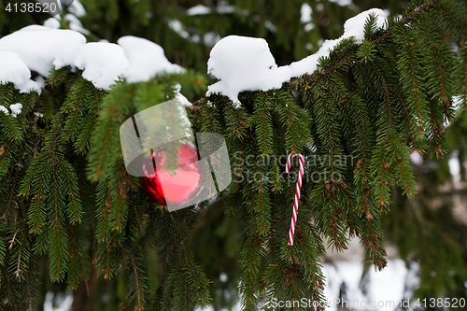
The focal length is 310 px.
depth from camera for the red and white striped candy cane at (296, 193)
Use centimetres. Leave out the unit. 43.4
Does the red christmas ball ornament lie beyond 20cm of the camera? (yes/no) Yes
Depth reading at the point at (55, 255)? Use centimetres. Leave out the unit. 41.9
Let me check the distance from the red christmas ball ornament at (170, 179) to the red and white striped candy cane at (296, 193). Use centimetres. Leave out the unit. 17.5
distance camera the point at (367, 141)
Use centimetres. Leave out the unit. 42.9
